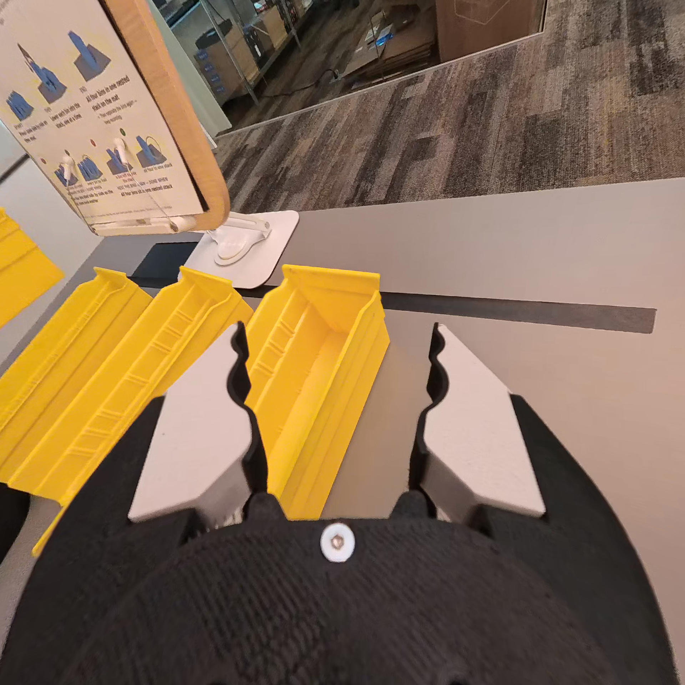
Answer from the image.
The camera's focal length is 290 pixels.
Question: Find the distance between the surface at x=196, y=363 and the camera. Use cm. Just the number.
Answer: 10.1

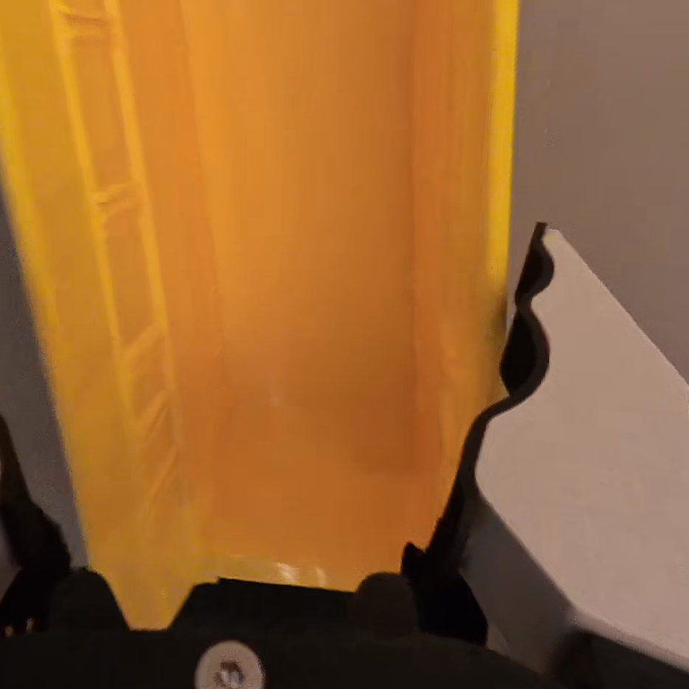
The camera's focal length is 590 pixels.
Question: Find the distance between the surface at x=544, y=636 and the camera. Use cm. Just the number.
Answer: 7.0

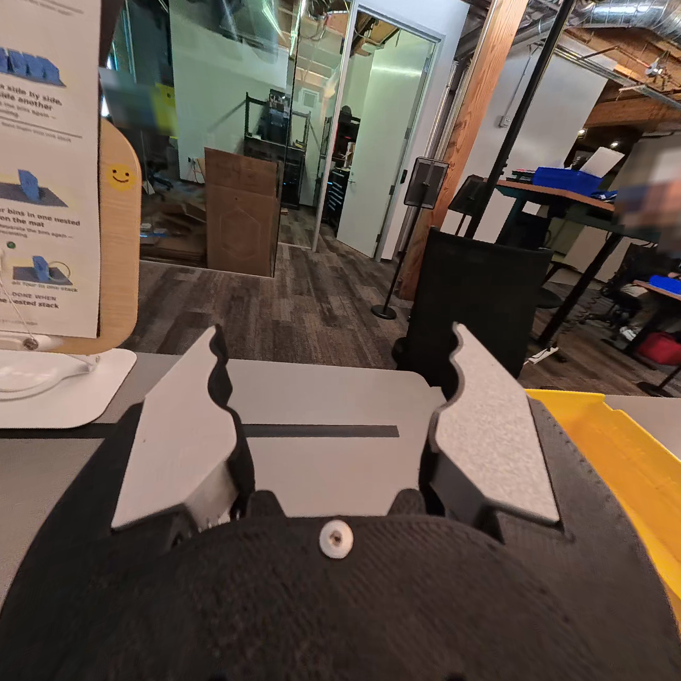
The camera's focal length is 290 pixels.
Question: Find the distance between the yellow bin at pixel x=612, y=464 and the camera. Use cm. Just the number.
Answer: 48.1

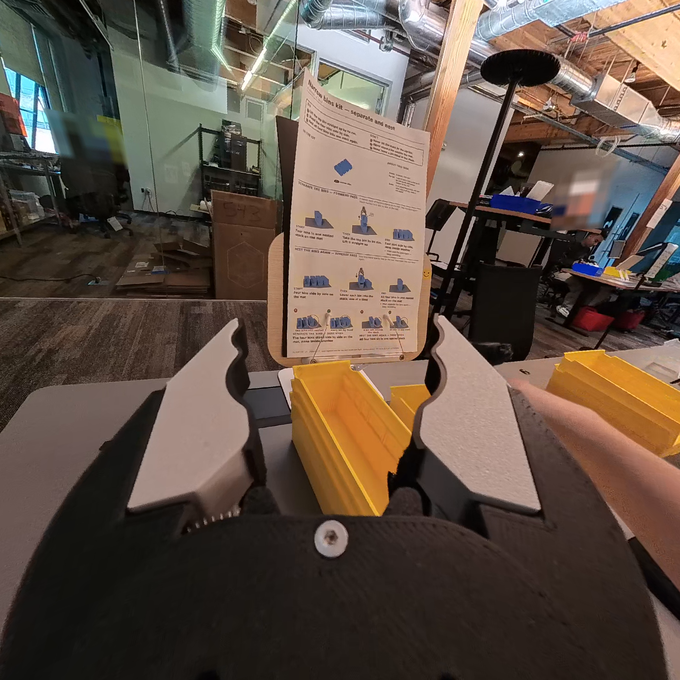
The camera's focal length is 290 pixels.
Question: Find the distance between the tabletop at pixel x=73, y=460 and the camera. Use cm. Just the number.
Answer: 41.3

